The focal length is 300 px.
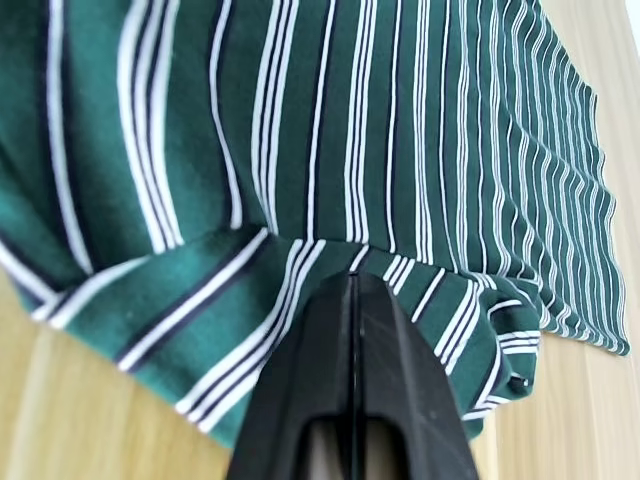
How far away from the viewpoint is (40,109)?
0.246 ft

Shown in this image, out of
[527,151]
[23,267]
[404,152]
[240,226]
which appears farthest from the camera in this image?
[527,151]

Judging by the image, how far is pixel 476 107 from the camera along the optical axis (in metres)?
0.219

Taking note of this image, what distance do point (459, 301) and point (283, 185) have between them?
0.309 feet

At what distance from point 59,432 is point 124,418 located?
14 mm

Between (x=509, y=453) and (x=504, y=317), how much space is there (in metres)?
0.081

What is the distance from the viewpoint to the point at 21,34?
7.2 centimetres

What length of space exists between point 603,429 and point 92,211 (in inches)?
15.27

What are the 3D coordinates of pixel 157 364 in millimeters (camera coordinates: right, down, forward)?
(-48, 30, 84)

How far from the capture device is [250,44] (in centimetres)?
11.0

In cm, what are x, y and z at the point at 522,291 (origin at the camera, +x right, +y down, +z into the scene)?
(11.8, 2.1, 18.8)

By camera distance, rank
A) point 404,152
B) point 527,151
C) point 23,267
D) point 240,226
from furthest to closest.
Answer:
point 527,151 > point 404,152 > point 240,226 > point 23,267

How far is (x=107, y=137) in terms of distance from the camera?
0.272 feet

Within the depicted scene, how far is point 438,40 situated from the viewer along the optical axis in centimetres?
19.8

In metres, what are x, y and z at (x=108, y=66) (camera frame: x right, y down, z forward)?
(-0.062, -0.053, 0.084)

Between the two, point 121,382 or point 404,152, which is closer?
point 121,382

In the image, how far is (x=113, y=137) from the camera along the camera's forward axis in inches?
3.29

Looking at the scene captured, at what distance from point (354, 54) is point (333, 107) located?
0.035 m

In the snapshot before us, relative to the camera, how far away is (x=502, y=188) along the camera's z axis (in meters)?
0.218

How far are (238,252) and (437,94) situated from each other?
0.165 m

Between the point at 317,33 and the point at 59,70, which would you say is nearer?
the point at 59,70

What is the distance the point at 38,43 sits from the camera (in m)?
0.074

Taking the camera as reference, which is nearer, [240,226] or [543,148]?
[240,226]
